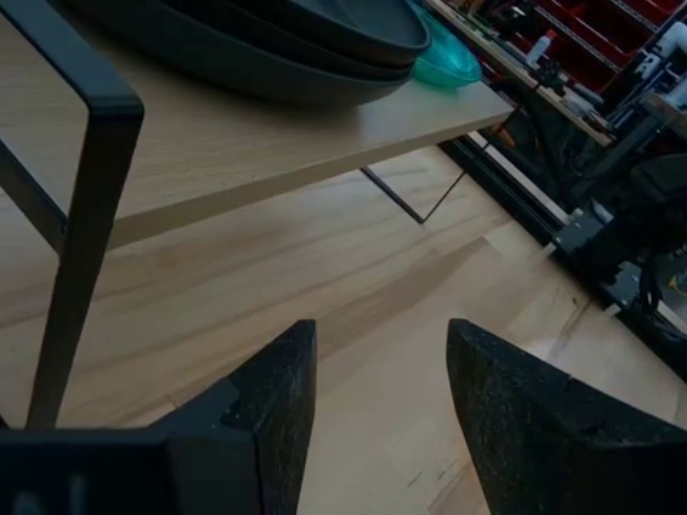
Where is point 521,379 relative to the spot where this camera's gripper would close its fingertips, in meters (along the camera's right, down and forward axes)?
(0.018, -0.001, -0.036)

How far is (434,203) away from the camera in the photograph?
56.9 cm

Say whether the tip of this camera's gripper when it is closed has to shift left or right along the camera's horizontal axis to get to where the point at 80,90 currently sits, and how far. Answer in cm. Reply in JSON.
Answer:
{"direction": "left", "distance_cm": 5.9}

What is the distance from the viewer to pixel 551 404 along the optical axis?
0.07m

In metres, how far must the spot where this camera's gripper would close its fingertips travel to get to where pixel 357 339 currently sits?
0.24

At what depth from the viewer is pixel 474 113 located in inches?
13.37

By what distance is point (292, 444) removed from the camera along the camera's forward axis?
79mm

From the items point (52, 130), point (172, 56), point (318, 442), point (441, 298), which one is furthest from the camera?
point (441, 298)

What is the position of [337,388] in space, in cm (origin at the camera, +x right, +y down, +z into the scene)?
(-0.4, 8.7, 30.5)

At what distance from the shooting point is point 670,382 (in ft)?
1.85

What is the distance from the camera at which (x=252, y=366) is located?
79 millimetres

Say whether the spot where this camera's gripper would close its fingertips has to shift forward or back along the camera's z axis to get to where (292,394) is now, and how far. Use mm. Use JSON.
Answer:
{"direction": "back", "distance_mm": 33}

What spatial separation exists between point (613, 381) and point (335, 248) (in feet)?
1.12

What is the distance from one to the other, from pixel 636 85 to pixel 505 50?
2.638 ft

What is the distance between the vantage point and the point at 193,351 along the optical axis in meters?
0.27

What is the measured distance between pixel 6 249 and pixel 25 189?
181mm

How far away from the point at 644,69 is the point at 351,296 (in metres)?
2.79

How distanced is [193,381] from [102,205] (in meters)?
0.18

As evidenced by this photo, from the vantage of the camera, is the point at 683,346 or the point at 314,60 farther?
the point at 683,346

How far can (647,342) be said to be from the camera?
1.977 feet

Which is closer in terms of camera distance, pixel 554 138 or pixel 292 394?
pixel 292 394

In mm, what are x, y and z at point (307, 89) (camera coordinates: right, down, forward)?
(-14, -62, 172)

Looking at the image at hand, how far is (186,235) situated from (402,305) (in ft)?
0.61

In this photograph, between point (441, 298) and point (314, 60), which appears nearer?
point (314, 60)

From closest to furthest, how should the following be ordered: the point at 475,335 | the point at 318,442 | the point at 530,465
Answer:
the point at 530,465, the point at 475,335, the point at 318,442

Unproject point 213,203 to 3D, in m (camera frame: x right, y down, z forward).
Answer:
(-0.040, -0.016, 0.143)

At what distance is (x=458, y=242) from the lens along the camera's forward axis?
21.02 inches
